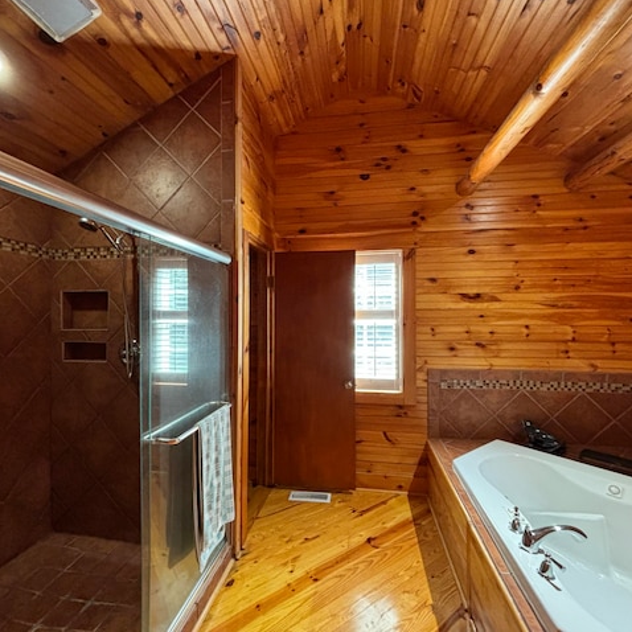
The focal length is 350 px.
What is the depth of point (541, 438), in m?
2.402
